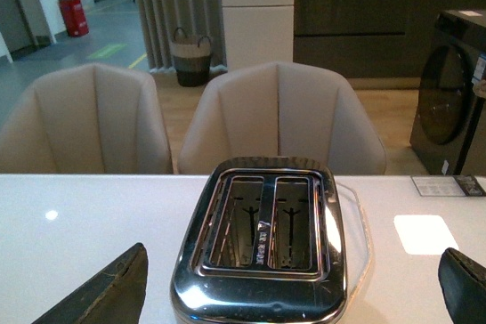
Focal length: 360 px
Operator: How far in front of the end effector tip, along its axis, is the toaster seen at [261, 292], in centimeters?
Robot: 12.6 centimeters
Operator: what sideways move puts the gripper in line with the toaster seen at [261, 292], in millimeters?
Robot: 10 millimeters to the left
